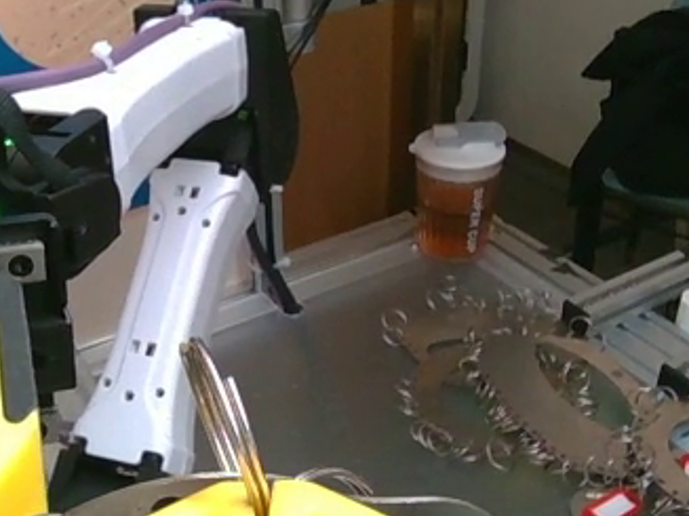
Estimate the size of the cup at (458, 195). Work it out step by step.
Physical size ≈ 14.6 cm
Edge pixels: (458, 125), (458, 260)
Size in pixels = 260 - 125 = 135 px
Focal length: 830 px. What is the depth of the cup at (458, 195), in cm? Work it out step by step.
Depth = focal length × physical size / size in pixels = 830 × 14.6 / 135 = 89.8 cm
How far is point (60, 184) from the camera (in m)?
0.300
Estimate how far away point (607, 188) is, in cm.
175.0
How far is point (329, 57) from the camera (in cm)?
103.4
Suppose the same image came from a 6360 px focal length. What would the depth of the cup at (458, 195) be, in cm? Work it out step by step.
Depth = focal length × physical size / size in pixels = 6360 × 14.6 / 135 = 687.8 cm
